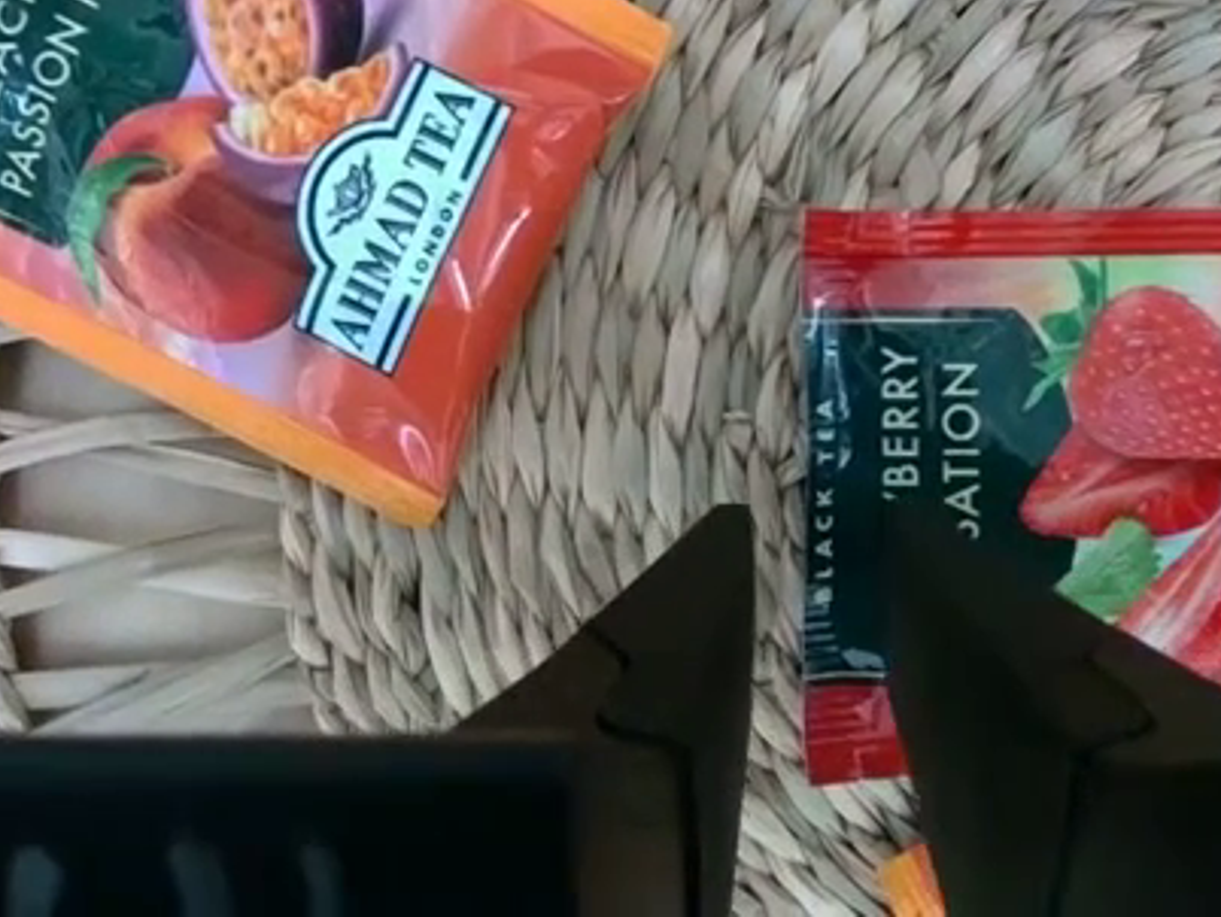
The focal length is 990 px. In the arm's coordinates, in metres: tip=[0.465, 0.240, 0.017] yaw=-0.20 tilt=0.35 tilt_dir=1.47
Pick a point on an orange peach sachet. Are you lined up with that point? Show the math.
Orange peach sachet: at (241, 126)
Going straight down, the gripper lands at: (822, 545)
Gap right in the picture ≈ -0.065 m
Gap up in the picture ≈ 0.047 m
Picture right, in the arm's axes = (cos(yaw), sin(yaw)) = (cos(-0.20), sin(-0.20)) = (0.980, -0.199)
Picture up, in the arm's axes = (-sin(yaw), cos(yaw)) = (0.199, 0.980)
Move = gap right × picture right + gap up × picture up = -0.065 × (0.980, -0.199) + 0.047 × (0.199, 0.980) = (-0.054, 0.059) m
Target = tip + move = (0.465, 0.240) + (-0.054, 0.059) = (0.411, 0.299) m
Distance to move = √((-0.054)² + 0.059²) = 0.080 m
Lined up (within 0.02 m)? 0.080 ≥ 0.02, so no
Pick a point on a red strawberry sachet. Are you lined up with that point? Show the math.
Red strawberry sachet: at (1183, 508)
Going straight down, the gripper lands at: (822, 545)
Gap right in the picture ≈ 0.041 m
Gap up in the picture ≈ 0.004 m
Picture right, in the arm's axes = (cos(yaw), sin(yaw)) = (cos(-0.20), sin(-0.20)) = (0.980, -0.199)
Picture up, in the arm's axes = (-sin(yaw), cos(yaw)) = (0.199, 0.980)
Move = gap right × picture right + gap up × picture up = 0.041 × (0.980, -0.199) + 0.004 × (0.199, 0.980) = (0.041, -0.004) m
Target = tip + move = (0.465, 0.240) + (0.041, -0.004) = (0.506, 0.236) m
Distance to move = √(0.041² + (-0.004)²) = 0.041 m
Lined up (within 0.02 m)? 0.041 ≥ 0.02, so no
